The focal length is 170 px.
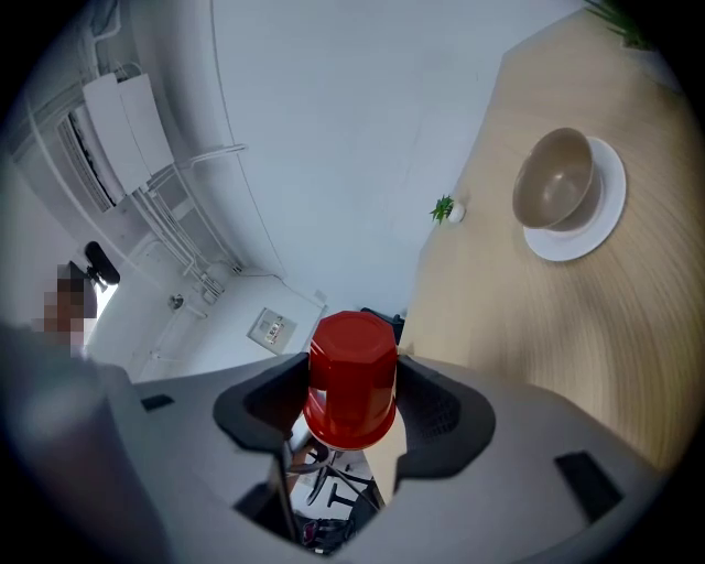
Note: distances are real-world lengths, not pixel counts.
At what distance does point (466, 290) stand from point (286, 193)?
1.19 m

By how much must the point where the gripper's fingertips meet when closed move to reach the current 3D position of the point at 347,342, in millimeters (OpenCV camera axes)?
(5, -10, -4)

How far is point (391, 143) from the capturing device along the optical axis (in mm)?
605

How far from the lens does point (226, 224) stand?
5.721 feet

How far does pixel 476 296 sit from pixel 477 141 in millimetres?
574

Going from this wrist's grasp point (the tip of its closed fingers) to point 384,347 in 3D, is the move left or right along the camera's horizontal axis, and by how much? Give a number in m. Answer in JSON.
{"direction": "right", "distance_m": 0.029}

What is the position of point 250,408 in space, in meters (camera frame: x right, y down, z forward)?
(-0.041, 0.055, 0.051)

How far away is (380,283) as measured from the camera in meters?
1.48

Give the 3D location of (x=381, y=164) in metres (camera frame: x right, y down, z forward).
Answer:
(0.148, -0.525, 0.701)

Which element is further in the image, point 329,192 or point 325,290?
point 325,290

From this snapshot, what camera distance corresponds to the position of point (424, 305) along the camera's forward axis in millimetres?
544

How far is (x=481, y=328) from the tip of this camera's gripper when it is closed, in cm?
24.6

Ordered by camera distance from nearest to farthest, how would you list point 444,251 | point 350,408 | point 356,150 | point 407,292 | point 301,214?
point 350,408, point 444,251, point 356,150, point 301,214, point 407,292

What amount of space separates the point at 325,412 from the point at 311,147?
1028 millimetres

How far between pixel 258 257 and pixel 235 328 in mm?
1042

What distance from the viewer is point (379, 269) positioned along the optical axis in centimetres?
132.6

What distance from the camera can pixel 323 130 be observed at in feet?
2.14

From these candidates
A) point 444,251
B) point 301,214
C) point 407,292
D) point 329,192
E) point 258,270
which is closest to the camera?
point 444,251

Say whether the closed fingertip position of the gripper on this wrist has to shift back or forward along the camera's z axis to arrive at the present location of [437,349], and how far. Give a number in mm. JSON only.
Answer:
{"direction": "forward", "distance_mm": 228}

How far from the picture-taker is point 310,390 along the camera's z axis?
0.327 feet

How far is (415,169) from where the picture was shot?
2.141 ft

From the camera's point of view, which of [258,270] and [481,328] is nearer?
[481,328]

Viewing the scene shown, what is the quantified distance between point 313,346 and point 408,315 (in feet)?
2.23

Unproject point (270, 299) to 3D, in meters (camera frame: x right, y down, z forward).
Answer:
(-1.139, 0.344, 2.222)

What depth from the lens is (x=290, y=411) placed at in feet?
0.27

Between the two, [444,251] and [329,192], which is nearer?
[444,251]

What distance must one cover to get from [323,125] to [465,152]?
645mm
